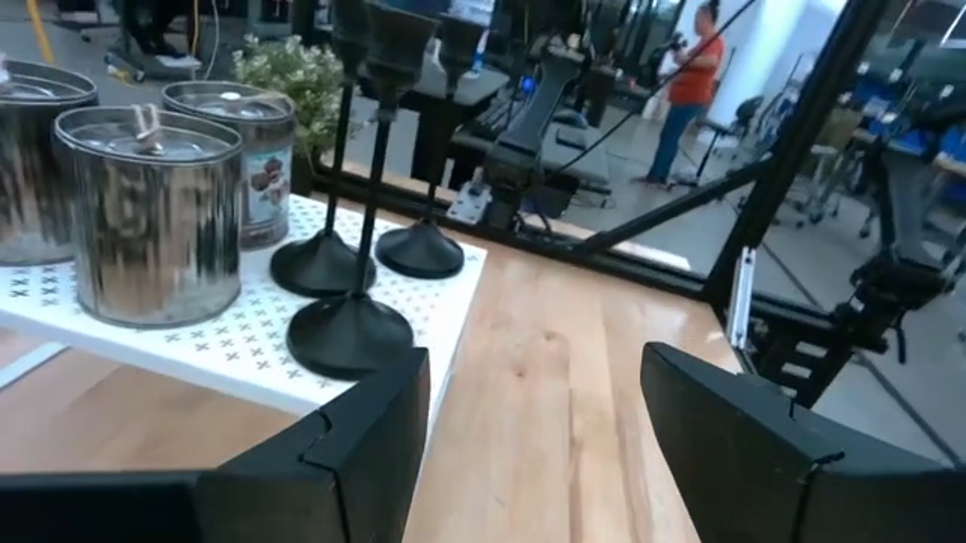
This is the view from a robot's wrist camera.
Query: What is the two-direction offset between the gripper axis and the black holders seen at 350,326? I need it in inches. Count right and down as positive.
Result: [-3.2, 2.2]
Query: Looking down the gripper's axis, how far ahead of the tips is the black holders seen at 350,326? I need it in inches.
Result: 5.3
